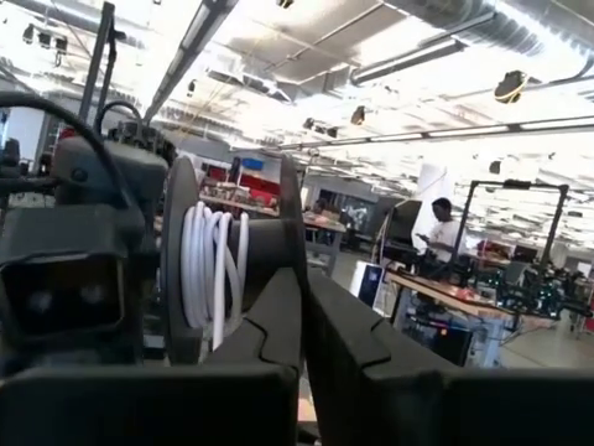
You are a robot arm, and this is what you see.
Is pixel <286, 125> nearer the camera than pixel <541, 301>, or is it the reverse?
pixel <541, 301>

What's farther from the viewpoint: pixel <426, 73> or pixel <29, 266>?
pixel <426, 73>

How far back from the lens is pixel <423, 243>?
~381cm

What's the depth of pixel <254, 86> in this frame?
~537cm

